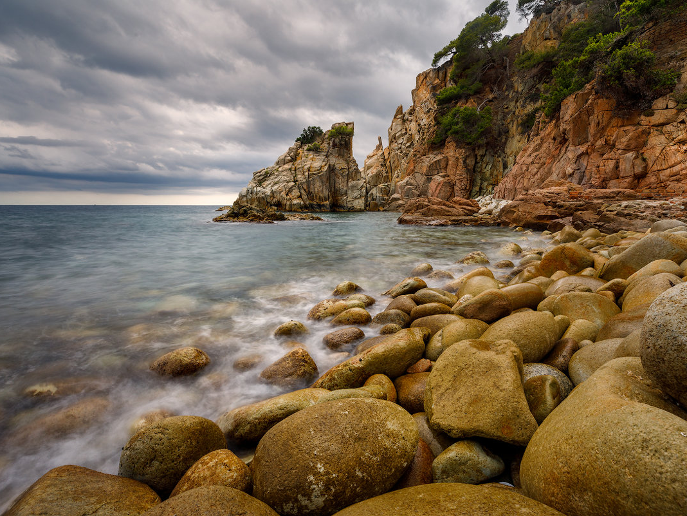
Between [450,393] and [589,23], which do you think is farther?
[589,23]

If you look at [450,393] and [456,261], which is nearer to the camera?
[450,393]

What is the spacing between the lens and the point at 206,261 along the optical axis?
11733 mm

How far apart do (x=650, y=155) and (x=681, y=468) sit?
2135cm

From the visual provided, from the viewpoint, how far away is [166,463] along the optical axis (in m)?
2.18

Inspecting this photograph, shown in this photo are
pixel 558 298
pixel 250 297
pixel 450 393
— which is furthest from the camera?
pixel 250 297

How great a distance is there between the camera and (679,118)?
49.7 ft

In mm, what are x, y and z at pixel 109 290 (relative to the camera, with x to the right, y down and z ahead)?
(-6008, 819, 7719)

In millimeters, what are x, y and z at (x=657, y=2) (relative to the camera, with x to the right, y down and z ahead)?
(17805, -14449, 17214)

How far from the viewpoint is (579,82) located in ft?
71.0

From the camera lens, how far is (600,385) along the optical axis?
179 cm

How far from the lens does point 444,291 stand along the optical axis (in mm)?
5622

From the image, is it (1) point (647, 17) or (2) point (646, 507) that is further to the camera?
(1) point (647, 17)

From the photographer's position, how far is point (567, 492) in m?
1.42

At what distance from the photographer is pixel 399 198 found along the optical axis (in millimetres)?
45690

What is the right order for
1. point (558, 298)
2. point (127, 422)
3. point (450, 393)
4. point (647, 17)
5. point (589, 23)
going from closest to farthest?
point (450, 393) → point (127, 422) → point (558, 298) → point (647, 17) → point (589, 23)

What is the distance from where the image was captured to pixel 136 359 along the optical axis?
14.3 ft

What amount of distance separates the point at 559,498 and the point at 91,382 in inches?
191

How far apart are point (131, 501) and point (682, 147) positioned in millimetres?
22618

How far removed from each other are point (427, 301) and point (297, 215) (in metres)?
39.1

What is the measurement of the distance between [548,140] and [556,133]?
83 cm

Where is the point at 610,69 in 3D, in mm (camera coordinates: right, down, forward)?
(15231, -10781, 17345)

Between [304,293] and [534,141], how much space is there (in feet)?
88.7
